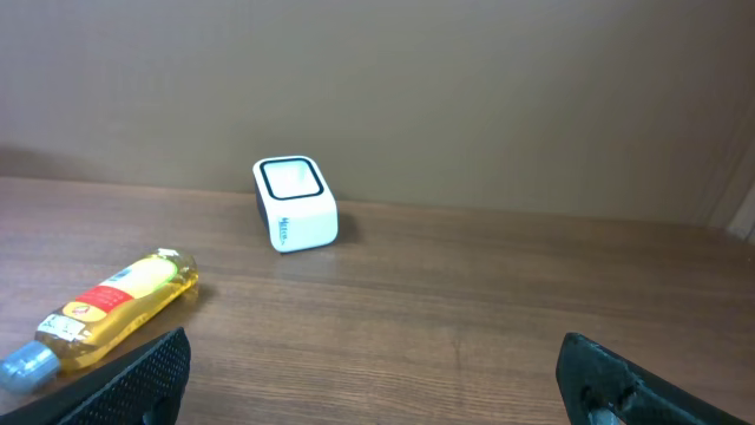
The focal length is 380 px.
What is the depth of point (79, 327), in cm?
29.8
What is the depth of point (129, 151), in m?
0.631
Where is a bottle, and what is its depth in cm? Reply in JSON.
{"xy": [85, 328], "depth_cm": 29.9}
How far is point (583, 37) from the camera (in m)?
0.498
